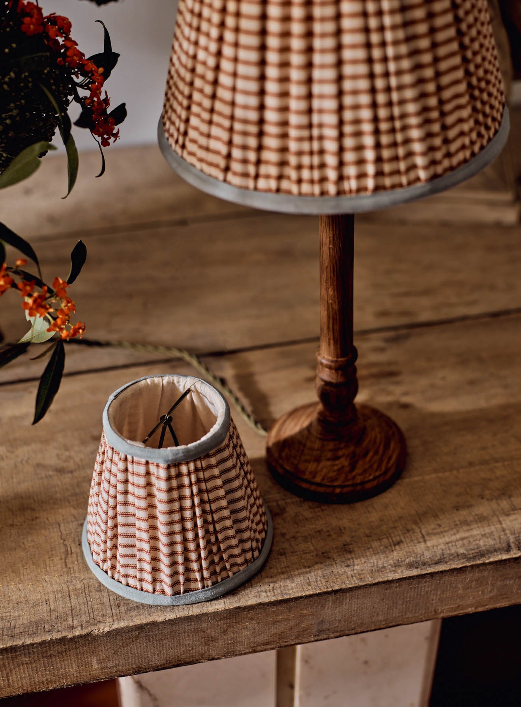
need distance the round wooden lamp base at <336, 454> to the turned wooden lamp stem at <334, 422>
Reply in plain English.
Answer:
The direct distance between the round wooden lamp base at <336, 454> and the turned wooden lamp stem at <334, 422> works out to 27 millimeters.
What's the camera's distance to the braided fabric cord at <192, 363>? Reply in plain English.
Answer:
The camera depth at the braided fabric cord at <192, 363> is 1105 millimeters.
distance camera the green leaf at <65, 140>
Reply in plain English.
Answer:
The distance from the camera to the green leaf at <65, 140> is 788 millimeters.
Checking: how far is the small pleated lampshade at <174, 498> from my camera right now? Reply in plain English.
Answer:
The distance between the lens and the small pleated lampshade at <174, 498> is 797 millimeters.
